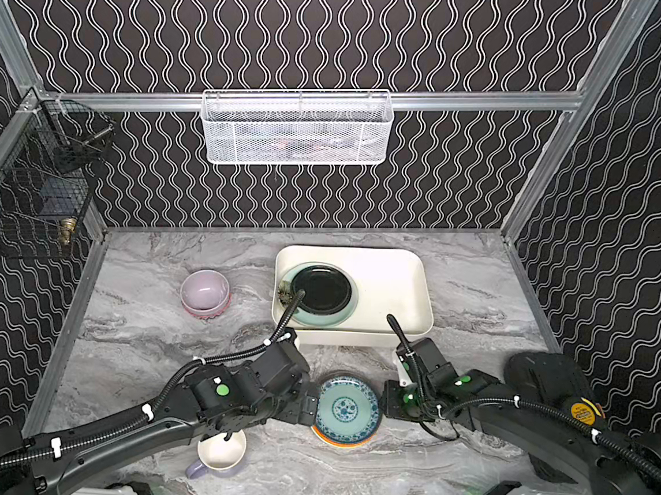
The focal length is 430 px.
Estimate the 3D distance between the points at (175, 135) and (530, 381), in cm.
96.0
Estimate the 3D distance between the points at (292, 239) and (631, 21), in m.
0.831
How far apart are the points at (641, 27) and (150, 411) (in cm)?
108.6
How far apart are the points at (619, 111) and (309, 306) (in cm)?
75.1
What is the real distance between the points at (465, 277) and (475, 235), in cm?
15.6
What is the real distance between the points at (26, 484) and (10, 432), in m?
0.059
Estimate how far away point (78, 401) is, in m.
0.913
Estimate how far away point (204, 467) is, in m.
0.760
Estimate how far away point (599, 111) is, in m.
0.921
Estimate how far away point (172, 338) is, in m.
1.008
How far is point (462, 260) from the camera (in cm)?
116.7
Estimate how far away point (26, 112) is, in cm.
90.0
